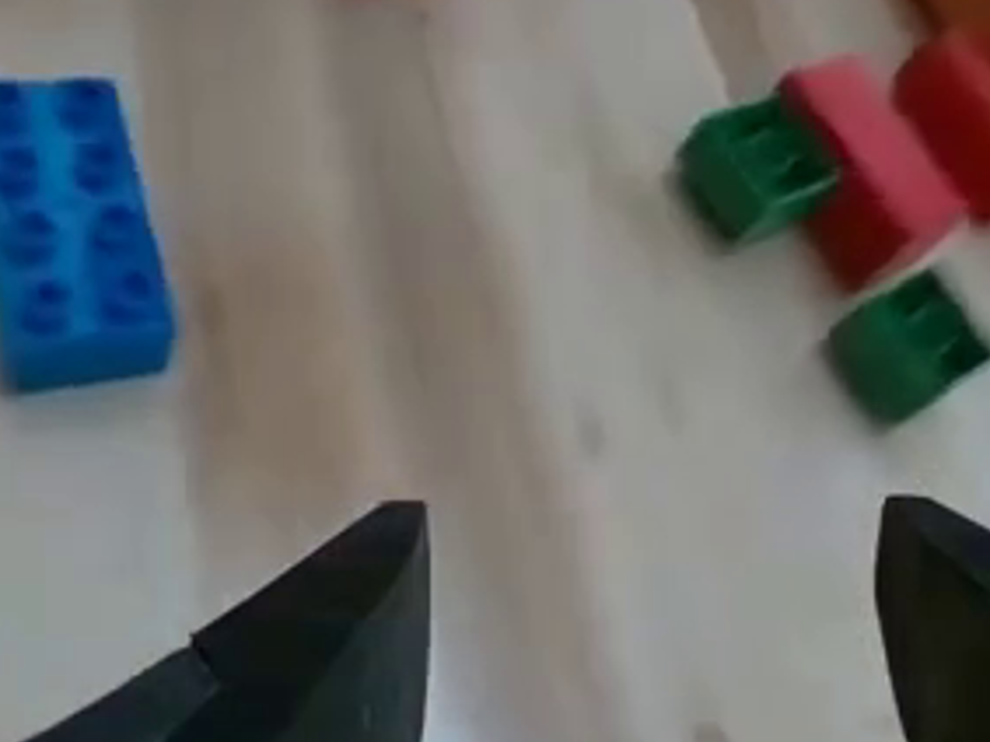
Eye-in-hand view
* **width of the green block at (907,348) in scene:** 3.8 cm
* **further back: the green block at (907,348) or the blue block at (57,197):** The green block
